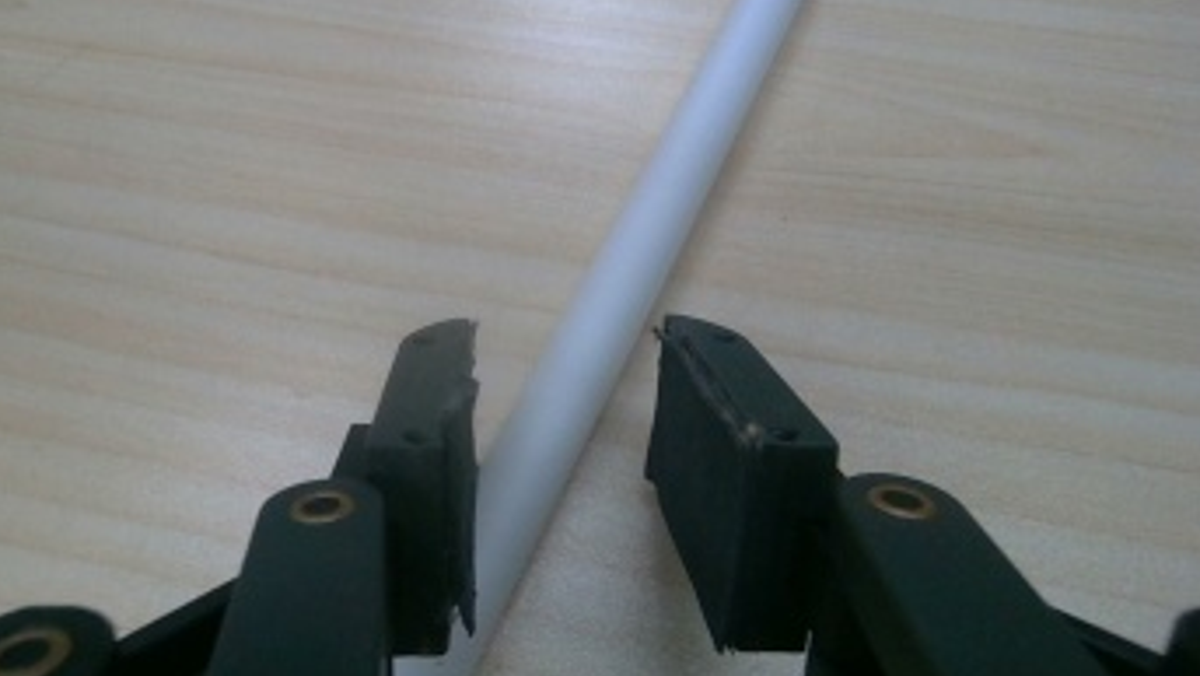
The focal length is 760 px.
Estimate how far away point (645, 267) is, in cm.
12.7
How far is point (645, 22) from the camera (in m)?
0.165
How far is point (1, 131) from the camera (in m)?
0.159
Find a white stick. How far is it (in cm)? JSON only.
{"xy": [631, 257], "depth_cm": 12.7}
